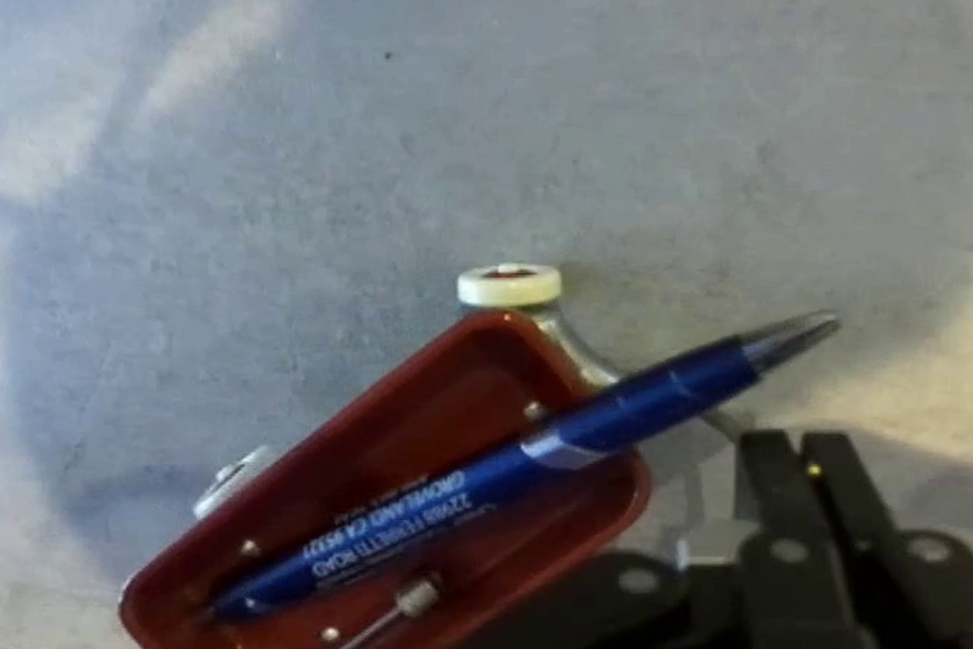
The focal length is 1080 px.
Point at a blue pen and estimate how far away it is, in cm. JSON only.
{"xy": [690, 383], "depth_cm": 19.3}
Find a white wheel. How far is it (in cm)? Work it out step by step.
Position in the image: (501, 284)
Edges: (457, 286), (561, 286)
Apparent size = 561 - 457 = 104 px
True size: about 2.1 cm
Distance = focal length * true size / apparent size = 1080 * 2.1 / 104 = 21.8 cm
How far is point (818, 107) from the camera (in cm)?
20.2
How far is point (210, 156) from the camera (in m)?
0.241
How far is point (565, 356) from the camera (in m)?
0.210
